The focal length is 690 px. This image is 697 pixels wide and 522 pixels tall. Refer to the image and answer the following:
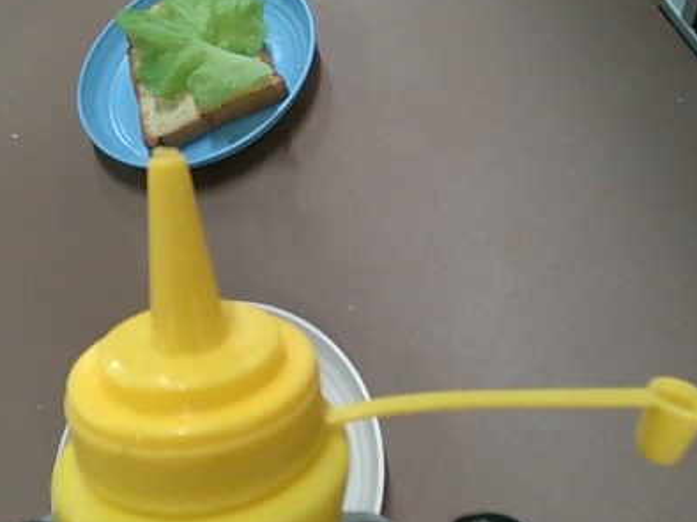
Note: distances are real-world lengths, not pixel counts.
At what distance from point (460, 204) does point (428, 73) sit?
0.374 feet

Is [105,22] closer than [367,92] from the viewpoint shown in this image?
No

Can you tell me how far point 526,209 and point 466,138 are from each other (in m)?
0.068

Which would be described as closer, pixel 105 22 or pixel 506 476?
pixel 506 476

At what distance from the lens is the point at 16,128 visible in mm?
572

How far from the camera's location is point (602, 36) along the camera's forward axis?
19.15 inches

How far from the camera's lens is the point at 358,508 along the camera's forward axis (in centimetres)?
36.6

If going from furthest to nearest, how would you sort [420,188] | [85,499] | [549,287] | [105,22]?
[105,22] → [420,188] → [549,287] → [85,499]

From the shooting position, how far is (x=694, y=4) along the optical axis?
1.460ft

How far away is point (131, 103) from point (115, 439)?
49.4 cm

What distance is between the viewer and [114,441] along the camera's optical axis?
0.090 metres

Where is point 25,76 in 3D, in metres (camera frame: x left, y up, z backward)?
(0.299, 0.171, -0.601)

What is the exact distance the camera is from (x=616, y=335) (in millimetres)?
396

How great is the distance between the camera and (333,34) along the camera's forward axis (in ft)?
1.772

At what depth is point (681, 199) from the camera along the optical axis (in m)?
0.423

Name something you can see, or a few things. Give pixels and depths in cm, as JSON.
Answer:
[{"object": "blue plate", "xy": [112, 91], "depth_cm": 54.3}, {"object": "bottle", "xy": [199, 489], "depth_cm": 9.0}]

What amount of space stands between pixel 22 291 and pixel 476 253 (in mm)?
331

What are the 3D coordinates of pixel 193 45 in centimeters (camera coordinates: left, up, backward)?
(11.7, 16.3, -50.3)
